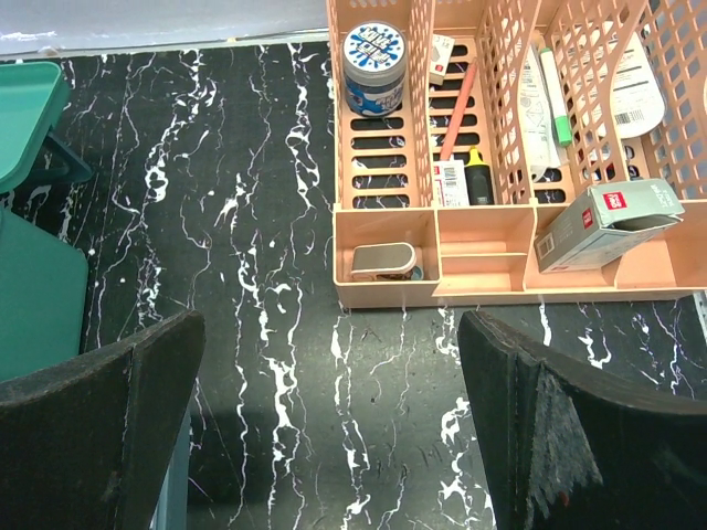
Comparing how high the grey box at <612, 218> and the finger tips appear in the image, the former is higher.
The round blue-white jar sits 356 mm from the gripper's fingertips.
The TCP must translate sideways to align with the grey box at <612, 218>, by 182 mm right.
